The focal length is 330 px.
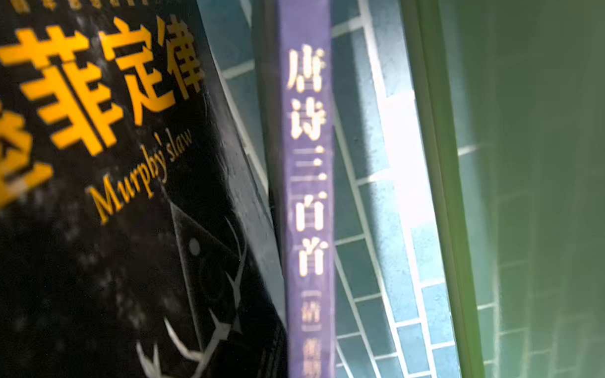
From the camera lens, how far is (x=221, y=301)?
0.397 feet

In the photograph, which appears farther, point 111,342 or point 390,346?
point 390,346

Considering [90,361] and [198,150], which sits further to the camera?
[198,150]

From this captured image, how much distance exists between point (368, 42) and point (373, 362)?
41.2 cm

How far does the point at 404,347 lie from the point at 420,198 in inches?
9.36

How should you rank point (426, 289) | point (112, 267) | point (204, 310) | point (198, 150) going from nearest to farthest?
1. point (112, 267)
2. point (204, 310)
3. point (198, 150)
4. point (426, 289)

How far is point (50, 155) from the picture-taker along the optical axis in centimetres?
7.3

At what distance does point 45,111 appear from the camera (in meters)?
0.074

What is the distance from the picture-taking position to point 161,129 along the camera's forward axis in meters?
0.115

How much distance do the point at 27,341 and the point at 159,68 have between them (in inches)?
3.59

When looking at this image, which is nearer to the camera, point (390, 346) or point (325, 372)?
point (325, 372)

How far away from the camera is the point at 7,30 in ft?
0.230

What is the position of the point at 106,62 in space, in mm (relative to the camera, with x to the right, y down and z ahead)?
(-54, -32, 96)

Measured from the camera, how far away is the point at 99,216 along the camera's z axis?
81 millimetres

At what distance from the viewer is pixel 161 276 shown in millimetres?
96

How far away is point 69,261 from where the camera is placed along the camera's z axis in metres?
0.071

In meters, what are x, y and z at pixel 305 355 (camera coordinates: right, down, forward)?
(0.001, 0.029, 0.059)

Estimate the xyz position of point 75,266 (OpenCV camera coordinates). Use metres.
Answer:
(-0.049, 0.016, 0.072)

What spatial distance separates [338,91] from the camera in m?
0.287

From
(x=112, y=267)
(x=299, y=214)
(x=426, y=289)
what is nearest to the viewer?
(x=299, y=214)

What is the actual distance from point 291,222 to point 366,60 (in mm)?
244

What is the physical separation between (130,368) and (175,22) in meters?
0.124

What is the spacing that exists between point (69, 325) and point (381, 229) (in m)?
0.322
